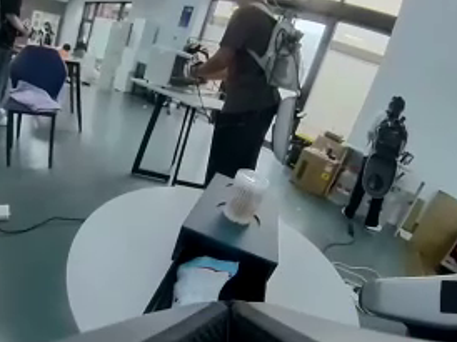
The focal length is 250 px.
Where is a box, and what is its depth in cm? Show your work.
Pixel: (316, 172)
Edge pixels: (297, 163), (333, 181)
Size in pixels = √((333 - 297)² + (181 - 163)²) = 40 px
Physical size ≈ 50.8 cm
Depth = focal length · physical size / size in pixels = 250 · 50.8 / 40 = 317.5 cm
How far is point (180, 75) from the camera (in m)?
1.717
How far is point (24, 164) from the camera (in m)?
1.626
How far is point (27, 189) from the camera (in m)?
1.409
